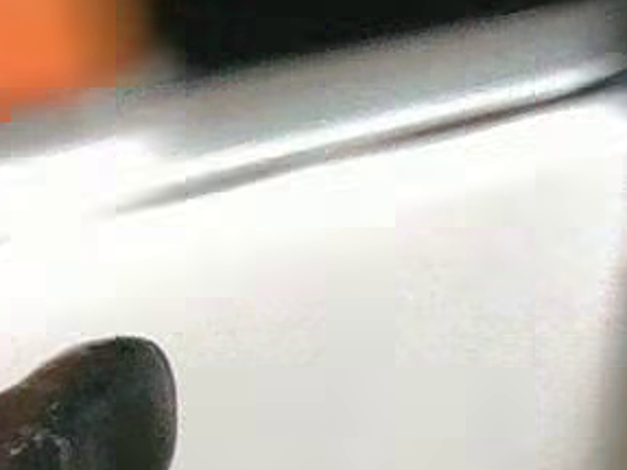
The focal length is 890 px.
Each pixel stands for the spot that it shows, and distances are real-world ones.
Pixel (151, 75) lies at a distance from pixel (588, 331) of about 0.151 m.
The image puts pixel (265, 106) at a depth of 0.214 m.
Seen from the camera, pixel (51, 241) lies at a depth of 0.206 m.
